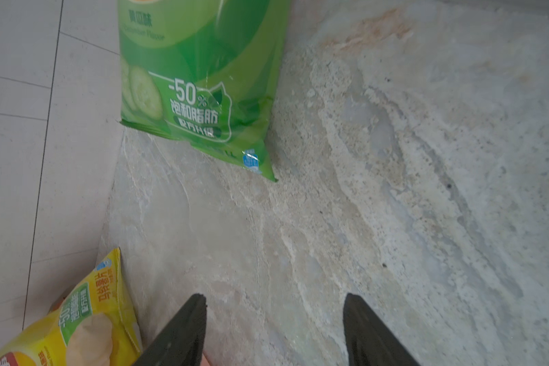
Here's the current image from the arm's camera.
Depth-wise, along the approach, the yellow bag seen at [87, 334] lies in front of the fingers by 0.088m.
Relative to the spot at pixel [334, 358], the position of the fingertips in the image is higher.
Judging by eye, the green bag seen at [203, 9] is 0.122m from the camera.
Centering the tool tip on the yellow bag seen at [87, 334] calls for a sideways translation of 0.211m left.
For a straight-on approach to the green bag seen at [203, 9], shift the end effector 0.040m left and 0.105m up.
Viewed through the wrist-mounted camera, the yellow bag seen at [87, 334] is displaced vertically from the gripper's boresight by 0.178m down.
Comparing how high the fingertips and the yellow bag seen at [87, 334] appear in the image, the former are higher.
